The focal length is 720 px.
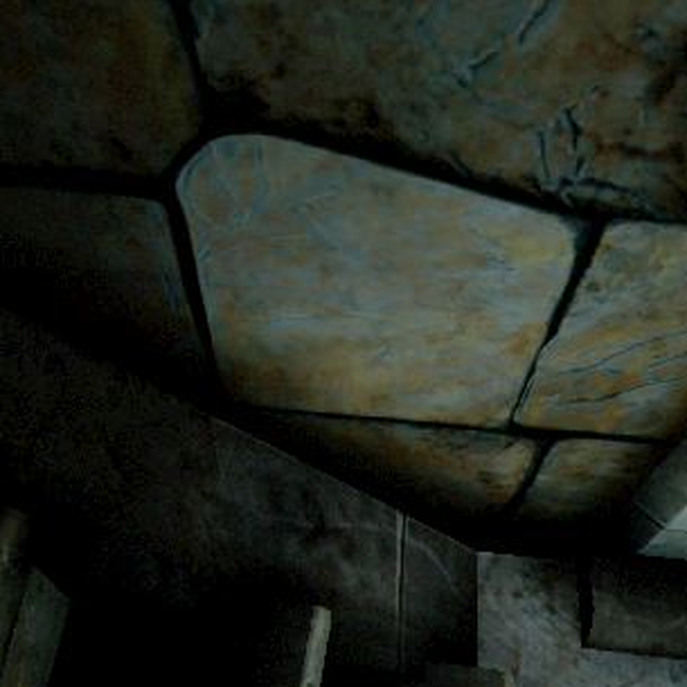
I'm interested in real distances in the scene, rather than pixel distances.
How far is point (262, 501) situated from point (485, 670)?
49 centimetres

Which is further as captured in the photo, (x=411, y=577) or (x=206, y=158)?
(x=411, y=577)

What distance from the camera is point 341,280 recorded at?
0.88 metres

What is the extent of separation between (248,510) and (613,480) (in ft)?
2.07

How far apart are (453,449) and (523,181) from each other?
591 millimetres

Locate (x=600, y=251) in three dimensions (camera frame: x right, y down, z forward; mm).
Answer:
(278, -100, 804)

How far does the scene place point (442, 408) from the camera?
1.11m

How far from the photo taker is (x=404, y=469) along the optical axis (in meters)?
1.30

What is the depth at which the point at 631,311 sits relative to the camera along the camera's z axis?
883mm

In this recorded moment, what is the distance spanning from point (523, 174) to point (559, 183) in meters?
0.04

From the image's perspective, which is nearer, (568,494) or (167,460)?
(167,460)

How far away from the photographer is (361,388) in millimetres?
1086

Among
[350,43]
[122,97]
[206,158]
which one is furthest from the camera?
[206,158]

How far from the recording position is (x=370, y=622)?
1150mm

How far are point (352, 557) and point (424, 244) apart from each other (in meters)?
0.59

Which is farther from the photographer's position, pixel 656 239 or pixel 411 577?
pixel 411 577

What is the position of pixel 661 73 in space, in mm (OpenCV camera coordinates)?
(265, -226, 626)

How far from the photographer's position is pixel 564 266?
0.83m

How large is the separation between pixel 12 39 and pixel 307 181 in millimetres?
305

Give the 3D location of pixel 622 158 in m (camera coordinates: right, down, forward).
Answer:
(0.26, -0.17, 0.70)

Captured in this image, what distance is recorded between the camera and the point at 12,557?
2.57 feet

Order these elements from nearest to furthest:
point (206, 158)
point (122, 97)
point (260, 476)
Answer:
1. point (122, 97)
2. point (206, 158)
3. point (260, 476)

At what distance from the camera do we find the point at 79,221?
2.75ft
